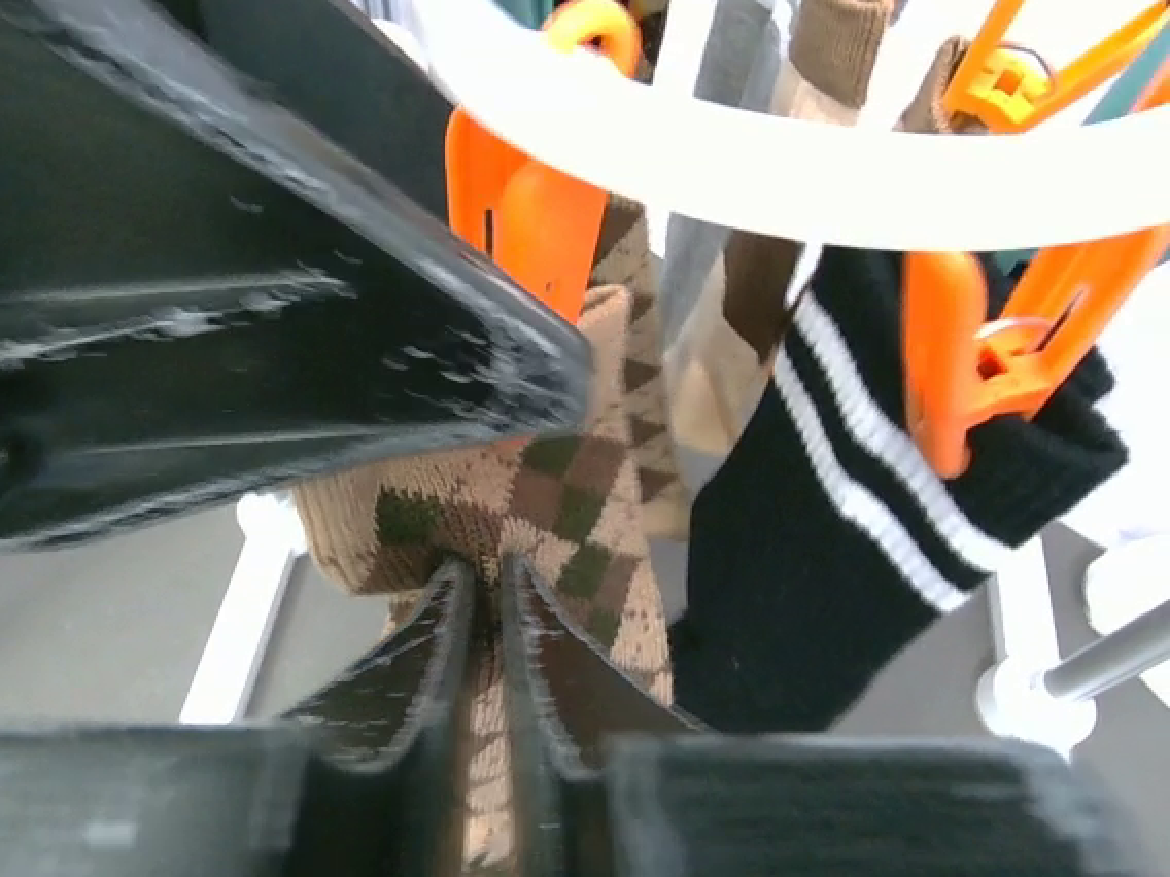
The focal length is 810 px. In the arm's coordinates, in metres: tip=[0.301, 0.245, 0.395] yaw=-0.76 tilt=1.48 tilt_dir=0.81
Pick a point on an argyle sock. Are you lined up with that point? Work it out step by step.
Argyle sock: at (565, 478)
Going straight down, the gripper lands at: (490, 573)
Offset right in the image ≈ 0.014 m
Offset up in the image ≈ 0.017 m
Image right, in the arm's axes = (cos(yaw), sin(yaw)) = (cos(-0.76), sin(-0.76)) = (0.725, -0.689)
Image up, in the arm's axes = (-sin(yaw), cos(yaw)) = (0.689, 0.725)
Move = offset right × image right + offset up × image up = 0.014 × (0.725, -0.689) + 0.017 × (0.689, 0.725) = (0.022, 0.003) m
Target = tip + move = (0.301, 0.245) + (0.022, 0.003) = (0.323, 0.248) m
Distance to move = √(0.022² + 0.003²) = 0.022 m
Lined up (within 0.02 m)? 0.022 ≥ 0.02, so no
